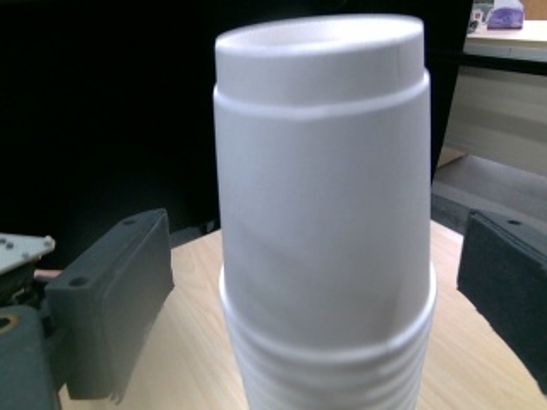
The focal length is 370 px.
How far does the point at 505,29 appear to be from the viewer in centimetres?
155.1

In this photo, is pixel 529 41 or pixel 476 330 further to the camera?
pixel 529 41

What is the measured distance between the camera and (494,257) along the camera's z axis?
0.084m

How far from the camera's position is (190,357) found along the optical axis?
0.399m

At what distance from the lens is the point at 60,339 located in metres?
0.064

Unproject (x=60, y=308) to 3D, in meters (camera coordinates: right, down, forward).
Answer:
(-0.037, 0.018, 0.066)

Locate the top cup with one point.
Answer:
(322, 171)

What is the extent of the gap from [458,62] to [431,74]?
88 mm

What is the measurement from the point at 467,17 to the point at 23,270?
1.370 metres

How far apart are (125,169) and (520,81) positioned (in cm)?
143.2

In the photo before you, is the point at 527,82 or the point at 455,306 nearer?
the point at 455,306

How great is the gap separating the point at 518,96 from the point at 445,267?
4.168 ft

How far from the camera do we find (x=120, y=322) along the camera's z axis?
7.2cm

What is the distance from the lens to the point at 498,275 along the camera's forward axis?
8.4 centimetres

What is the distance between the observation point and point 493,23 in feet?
5.205

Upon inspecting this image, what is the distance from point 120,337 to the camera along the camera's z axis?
0.072m

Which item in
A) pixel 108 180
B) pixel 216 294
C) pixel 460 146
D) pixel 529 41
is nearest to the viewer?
pixel 216 294

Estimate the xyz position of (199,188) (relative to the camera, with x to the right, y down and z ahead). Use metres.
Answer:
(-0.186, -0.041, 0.936)
